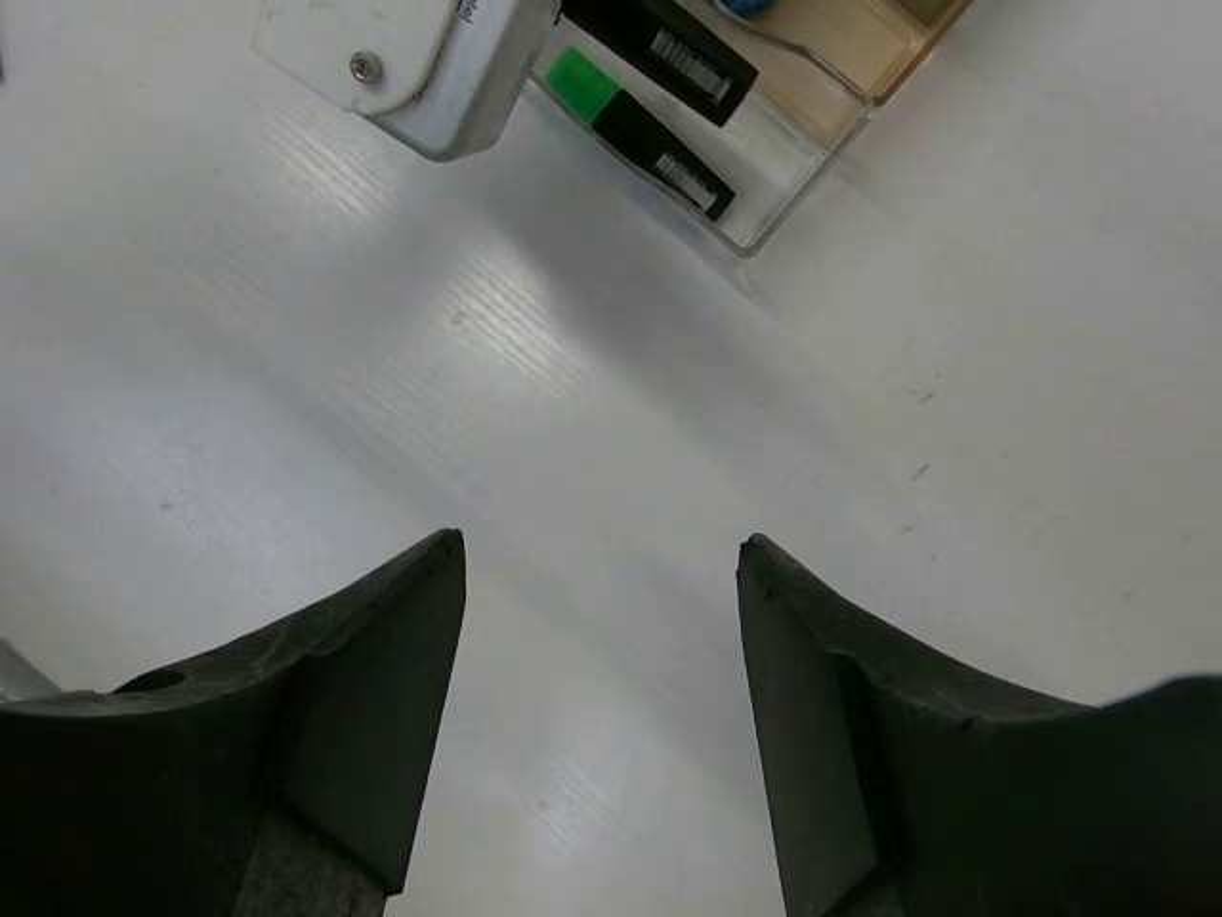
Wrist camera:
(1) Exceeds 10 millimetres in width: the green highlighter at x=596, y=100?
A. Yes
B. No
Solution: A.
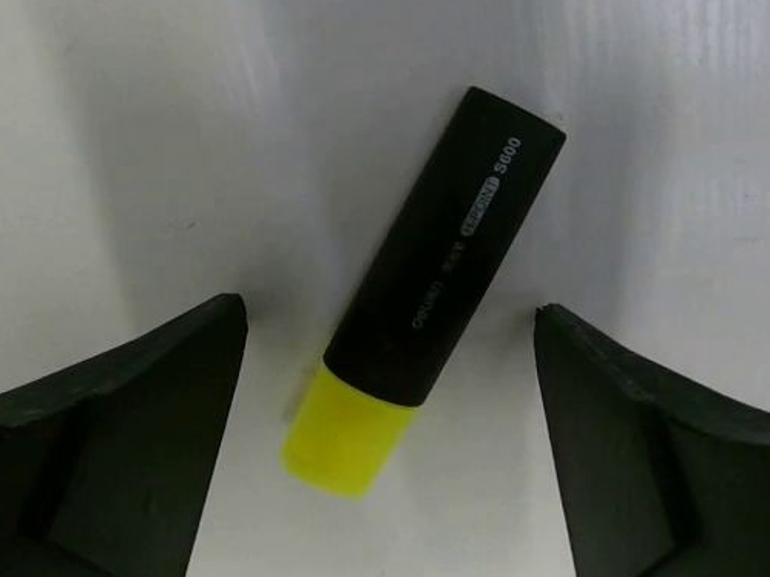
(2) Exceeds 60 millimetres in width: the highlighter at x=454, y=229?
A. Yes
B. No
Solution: B.
